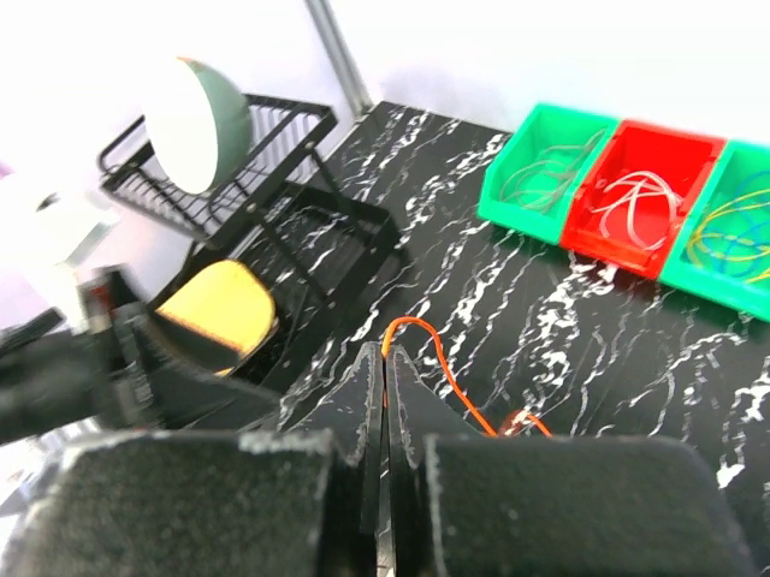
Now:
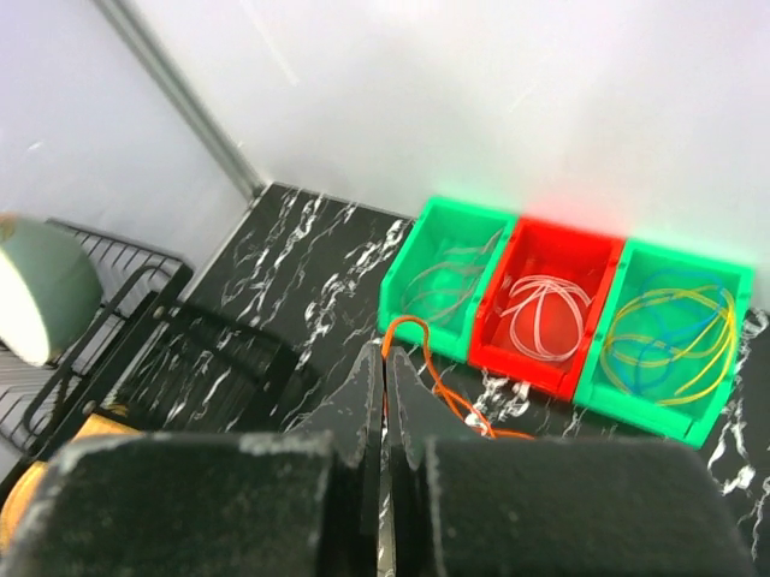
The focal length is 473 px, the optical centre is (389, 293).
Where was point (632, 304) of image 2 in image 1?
[724, 208]
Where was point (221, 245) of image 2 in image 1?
[331, 149]
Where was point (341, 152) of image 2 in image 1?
[457, 59]
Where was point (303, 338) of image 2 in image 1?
[404, 224]
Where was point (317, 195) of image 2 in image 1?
[422, 111]
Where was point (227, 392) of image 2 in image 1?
[332, 264]
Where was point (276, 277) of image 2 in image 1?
[381, 175]
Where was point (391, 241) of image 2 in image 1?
[491, 150]
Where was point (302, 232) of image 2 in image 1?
[407, 141]
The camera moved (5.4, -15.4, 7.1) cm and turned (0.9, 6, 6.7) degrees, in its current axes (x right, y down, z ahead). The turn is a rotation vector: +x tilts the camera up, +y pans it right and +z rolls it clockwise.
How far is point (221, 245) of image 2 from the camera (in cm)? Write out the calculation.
Same point in image 1: (331, 149)
Lens distortion: small
Without the rotation = (331, 149) rotated by (-0.9, -6, -6.7) degrees = (264, 165)
Parallax in y = 165 - 245 = -80 px
Pixels from centre = 165 - 293 = -128 px
Depth = (focal length * move down - pixels from centre * move ahead) / parallax = (473 * (-15.4) - (-128) * 7.1) / (-80) = (-7284.2 - (-908.8)) / (-80) = -6375.4 / (-80) = 79.7 cm
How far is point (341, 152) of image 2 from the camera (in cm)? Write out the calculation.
Same point in image 1: (457, 59)
Lens distortion: small
Without the rotation = (457, 59) rotated by (-0.9, -6, -6.7) degrees = (380, 66)
Parallax in y = 66 - 152 = -86 px
Pixels from centre = 66 - 293 = -227 px
Depth = (focal length * move down - pixels from centre * move ahead) / parallax = (473 * (-15.4) - (-227) * 7.1) / (-86) = (-7284.2 - (-1611.7)) / (-86) = -5672.5 / (-86) = 66.0 cm
